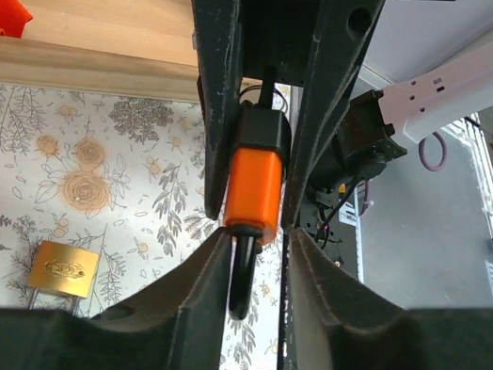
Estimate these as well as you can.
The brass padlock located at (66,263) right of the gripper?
No.
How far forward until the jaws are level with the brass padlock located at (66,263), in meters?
0.083
